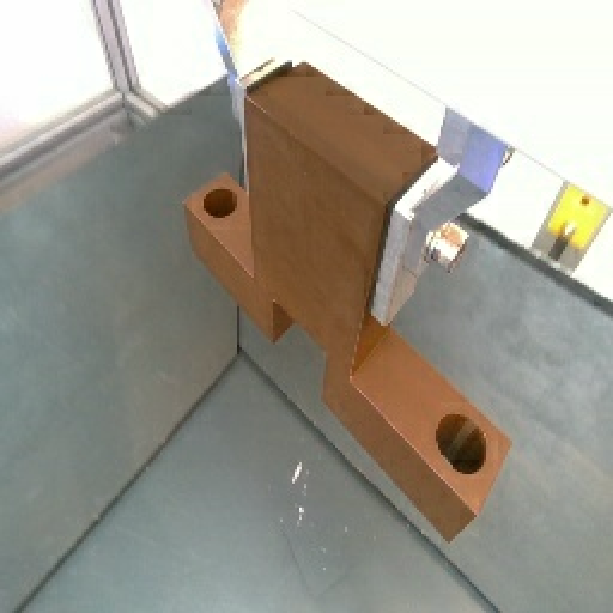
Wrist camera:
**Give me the range from the camera to point [403, 164]. Measure in inches. Return JSON.**
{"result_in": 4.6}

**How far into the scene is point [61, 128], counting from the camera? Measure in inches. Return JSON.**
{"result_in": 25.9}

**Tell me the distance from the camera to point [257, 523]. Measure in inches. Return JSON.**
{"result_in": 13.7}

**Find which of point [221, 575] and point [202, 118] lies farther from the camera. Return JSON.**
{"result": "point [202, 118]"}

**What's the depth of point [527, 207] in this frame? Measure in inches. Return JSON.**
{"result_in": 12.6}

**What's the range from the camera to point [367, 276]? Measure in inches. Return JSON.**
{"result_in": 5.0}

